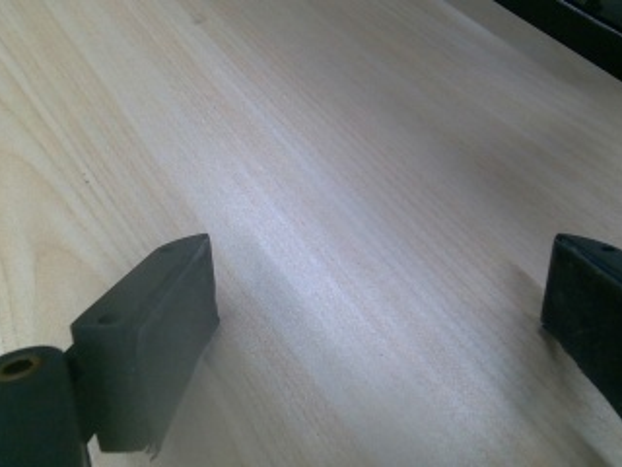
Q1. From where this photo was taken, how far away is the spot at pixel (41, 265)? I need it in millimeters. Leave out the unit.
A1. 116

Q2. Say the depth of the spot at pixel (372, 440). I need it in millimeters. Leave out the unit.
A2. 89

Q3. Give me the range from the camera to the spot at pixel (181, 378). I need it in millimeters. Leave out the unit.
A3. 73

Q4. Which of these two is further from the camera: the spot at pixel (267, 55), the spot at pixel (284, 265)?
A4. spot at pixel (267, 55)

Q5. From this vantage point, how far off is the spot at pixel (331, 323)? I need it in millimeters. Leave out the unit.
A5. 102

